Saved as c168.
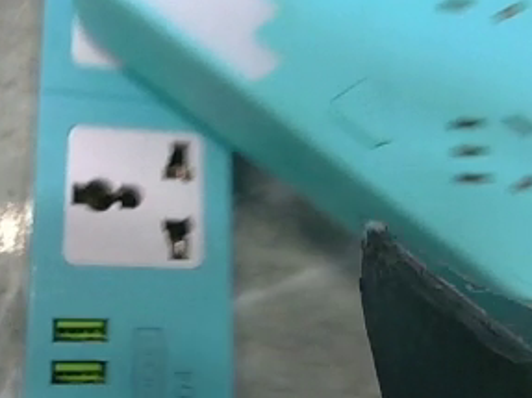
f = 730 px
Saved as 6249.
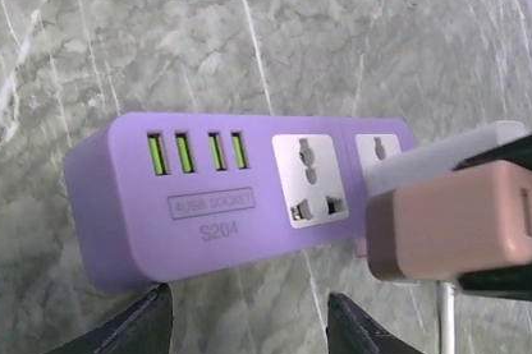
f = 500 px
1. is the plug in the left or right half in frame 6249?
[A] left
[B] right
[B]
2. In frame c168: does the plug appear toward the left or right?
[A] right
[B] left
[B]
